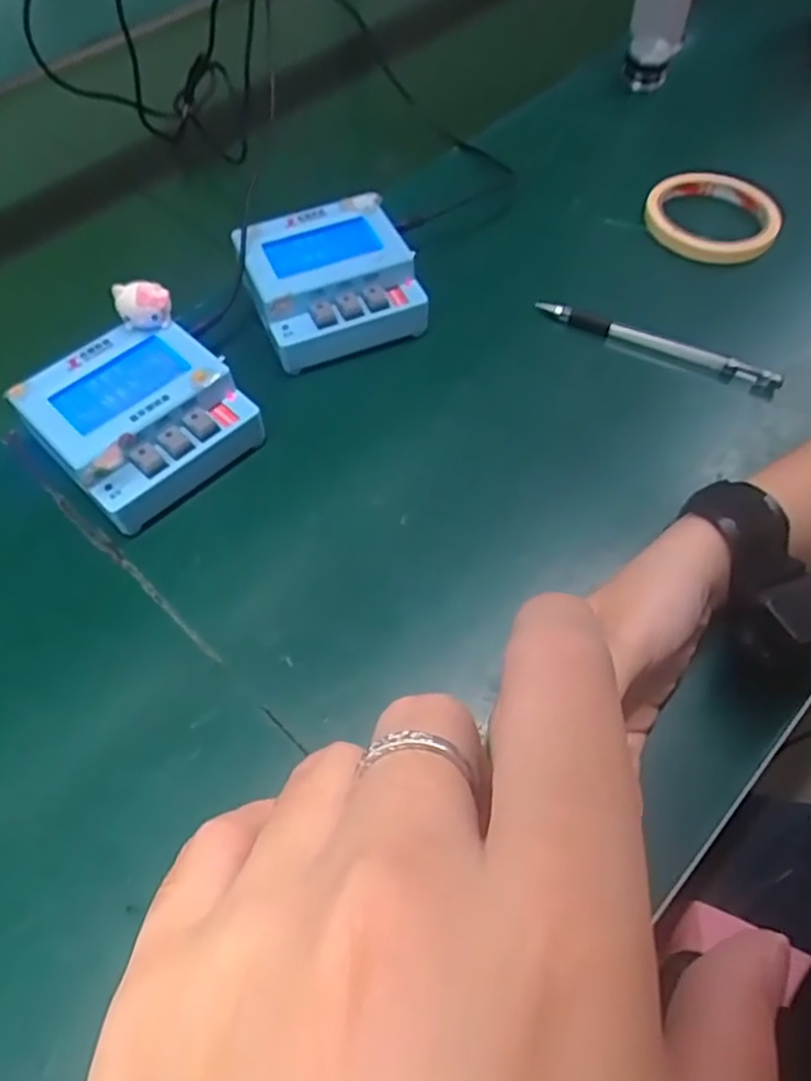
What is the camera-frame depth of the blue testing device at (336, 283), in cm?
46.8
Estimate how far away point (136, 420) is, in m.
0.388
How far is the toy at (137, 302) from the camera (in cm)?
40.9
